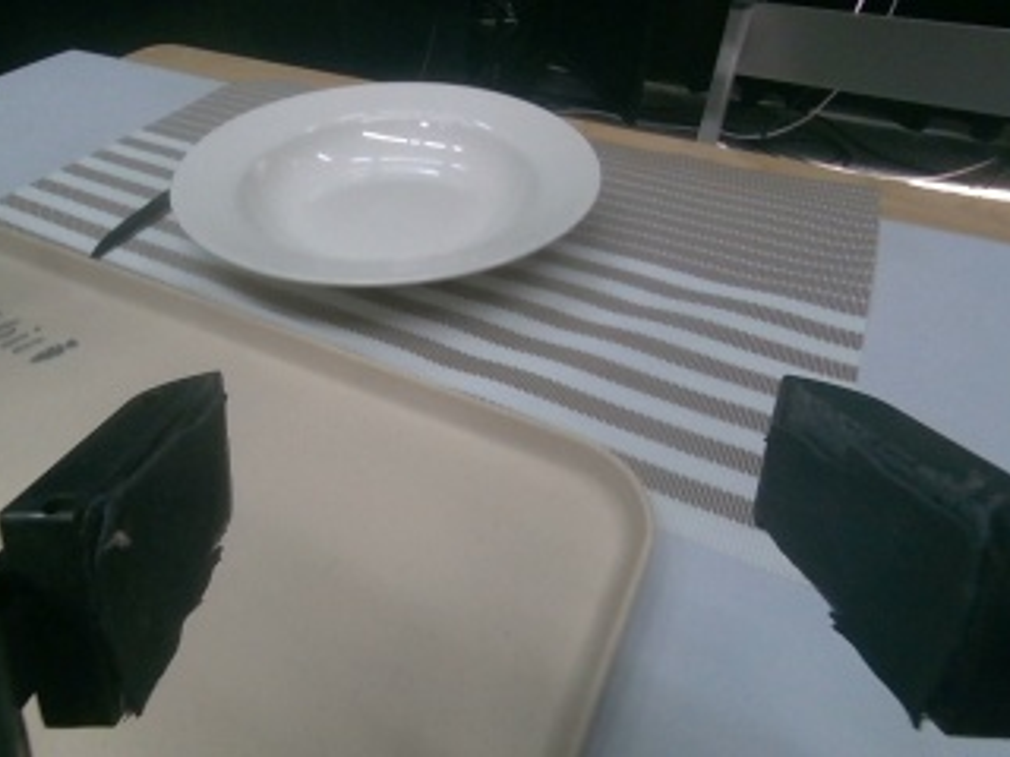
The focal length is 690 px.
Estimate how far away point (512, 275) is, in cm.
33.1
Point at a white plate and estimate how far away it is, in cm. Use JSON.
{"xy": [374, 184], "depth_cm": 38.9}
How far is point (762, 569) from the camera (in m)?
0.214
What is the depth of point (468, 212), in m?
0.362
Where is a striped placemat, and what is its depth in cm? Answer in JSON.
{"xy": [632, 339], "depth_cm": 29.5}
